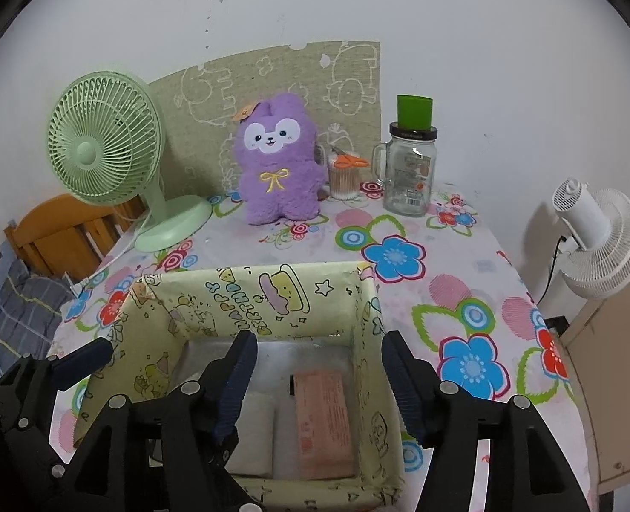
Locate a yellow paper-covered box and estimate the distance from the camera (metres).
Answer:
(253, 293), 0.195 metres

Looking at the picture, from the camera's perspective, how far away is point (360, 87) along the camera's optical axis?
0.389 meters

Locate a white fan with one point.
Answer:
(598, 242)

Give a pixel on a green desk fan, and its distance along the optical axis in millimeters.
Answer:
(108, 152), 246 millimeters

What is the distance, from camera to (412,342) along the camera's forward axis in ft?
0.756

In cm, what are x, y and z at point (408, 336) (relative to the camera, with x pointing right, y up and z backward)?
(9.1, -7.8, -23.5)

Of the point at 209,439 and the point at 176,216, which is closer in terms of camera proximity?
the point at 209,439

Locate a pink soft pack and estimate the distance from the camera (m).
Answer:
[325, 421], 0.167 m

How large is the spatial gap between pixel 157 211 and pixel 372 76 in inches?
17.73

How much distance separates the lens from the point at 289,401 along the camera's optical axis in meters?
0.190

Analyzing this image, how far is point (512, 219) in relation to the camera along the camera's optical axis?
1.737 feet

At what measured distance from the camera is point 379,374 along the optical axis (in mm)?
119

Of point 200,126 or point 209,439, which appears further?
point 200,126

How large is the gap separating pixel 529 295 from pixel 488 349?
0.388 ft

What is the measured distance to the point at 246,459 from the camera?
141 mm

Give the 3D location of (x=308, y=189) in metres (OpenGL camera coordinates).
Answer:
(-0.010, 0.101, -0.390)

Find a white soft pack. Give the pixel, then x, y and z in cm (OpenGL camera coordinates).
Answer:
[253, 429], at (-4.5, -12.5, -15.6)

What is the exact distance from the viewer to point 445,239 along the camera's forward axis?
343 mm

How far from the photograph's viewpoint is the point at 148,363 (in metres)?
0.174

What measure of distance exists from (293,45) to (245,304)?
424 mm

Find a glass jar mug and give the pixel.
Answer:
(408, 169)

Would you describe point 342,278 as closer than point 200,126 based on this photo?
Yes

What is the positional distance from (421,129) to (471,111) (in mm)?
204
